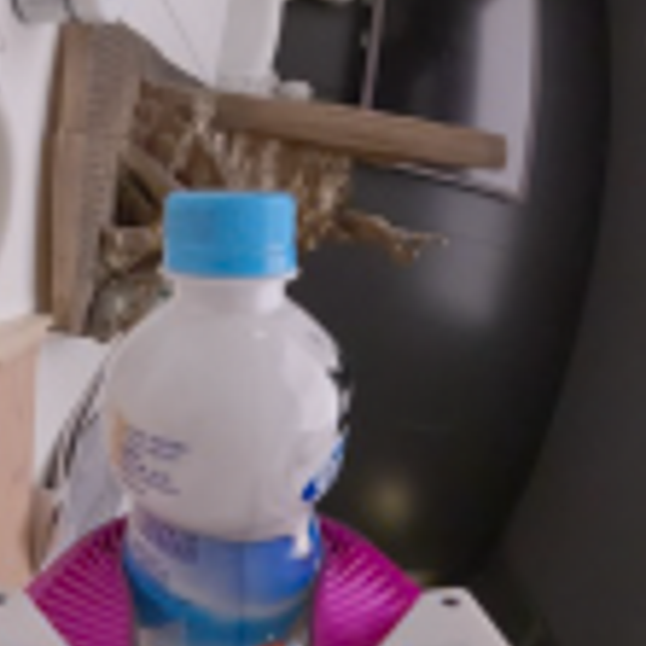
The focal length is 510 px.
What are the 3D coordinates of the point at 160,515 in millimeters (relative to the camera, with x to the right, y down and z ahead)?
(-32, 39, 94)

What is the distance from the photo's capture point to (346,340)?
256.1cm

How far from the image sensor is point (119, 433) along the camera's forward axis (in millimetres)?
90

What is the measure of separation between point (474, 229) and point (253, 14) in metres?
1.649

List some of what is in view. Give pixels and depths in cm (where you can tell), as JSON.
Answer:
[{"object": "water bottle", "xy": [218, 462]}, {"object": "blue cap", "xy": [235, 241], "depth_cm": 8.9}]

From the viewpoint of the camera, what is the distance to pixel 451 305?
101.71 inches

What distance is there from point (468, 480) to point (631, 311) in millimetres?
1342

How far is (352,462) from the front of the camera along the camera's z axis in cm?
271.6

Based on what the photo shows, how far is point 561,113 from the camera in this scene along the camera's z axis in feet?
7.938

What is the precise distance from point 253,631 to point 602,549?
2575 mm

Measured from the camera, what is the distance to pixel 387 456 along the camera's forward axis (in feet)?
8.966

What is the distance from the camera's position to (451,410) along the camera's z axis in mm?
2713

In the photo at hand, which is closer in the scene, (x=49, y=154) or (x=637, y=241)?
(x=49, y=154)

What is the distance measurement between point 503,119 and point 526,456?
6.244 ft

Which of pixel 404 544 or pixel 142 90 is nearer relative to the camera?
pixel 142 90

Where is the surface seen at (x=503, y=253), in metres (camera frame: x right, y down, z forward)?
(0.964, -0.360, 2.553)

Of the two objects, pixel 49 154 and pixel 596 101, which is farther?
pixel 596 101

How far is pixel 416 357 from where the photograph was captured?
262.2 centimetres
